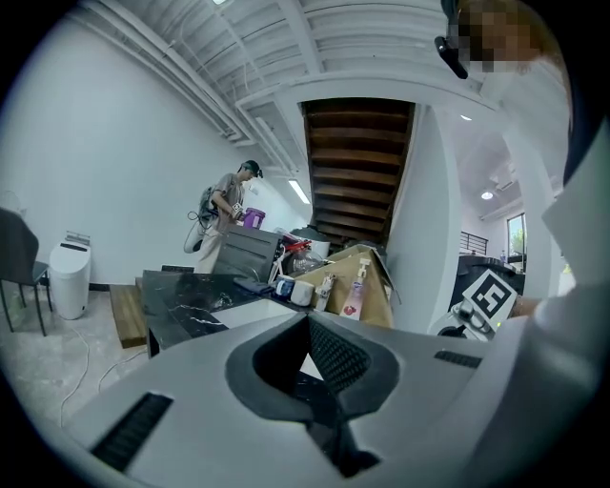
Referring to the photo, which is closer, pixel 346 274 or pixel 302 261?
pixel 346 274

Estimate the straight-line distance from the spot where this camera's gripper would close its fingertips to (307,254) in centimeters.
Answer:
80.4

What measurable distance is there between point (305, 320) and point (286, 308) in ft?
1.59

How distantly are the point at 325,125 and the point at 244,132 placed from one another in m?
1.16

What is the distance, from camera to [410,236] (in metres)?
1.31

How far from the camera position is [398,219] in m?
1.92

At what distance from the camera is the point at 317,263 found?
0.91 metres

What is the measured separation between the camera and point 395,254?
175.4 centimetres

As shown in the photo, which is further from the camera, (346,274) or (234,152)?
(234,152)

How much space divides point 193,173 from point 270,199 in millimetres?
1782

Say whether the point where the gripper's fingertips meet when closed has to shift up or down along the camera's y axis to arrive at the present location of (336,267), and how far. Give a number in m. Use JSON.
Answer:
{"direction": "down", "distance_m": 0.047}

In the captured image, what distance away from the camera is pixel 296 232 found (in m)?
1.65

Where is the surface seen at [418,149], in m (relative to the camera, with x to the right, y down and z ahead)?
(1.308, -1.094, 1.226)

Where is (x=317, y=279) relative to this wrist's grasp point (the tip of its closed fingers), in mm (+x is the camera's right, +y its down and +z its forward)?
(47, 106, 513)

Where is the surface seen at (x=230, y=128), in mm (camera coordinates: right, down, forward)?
(-1107, -1707, 1640)

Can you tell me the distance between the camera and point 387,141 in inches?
51.17

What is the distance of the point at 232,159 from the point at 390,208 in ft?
8.70

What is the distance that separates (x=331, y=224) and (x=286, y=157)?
56.42 inches

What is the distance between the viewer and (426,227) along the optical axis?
95.5 cm

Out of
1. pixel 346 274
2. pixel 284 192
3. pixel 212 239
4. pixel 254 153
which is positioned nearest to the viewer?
pixel 346 274

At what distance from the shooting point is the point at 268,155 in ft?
8.51

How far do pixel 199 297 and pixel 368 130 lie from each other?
206.3 centimetres

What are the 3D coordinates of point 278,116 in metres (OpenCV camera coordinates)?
(-0.370, -1.773, 1.605)

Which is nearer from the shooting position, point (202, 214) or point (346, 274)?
point (346, 274)

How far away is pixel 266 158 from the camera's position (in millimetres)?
2646

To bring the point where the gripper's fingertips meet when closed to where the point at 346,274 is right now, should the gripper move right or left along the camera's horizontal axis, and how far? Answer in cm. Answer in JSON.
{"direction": "right", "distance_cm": 16.1}

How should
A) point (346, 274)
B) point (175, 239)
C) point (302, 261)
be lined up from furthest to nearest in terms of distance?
point (175, 239), point (302, 261), point (346, 274)
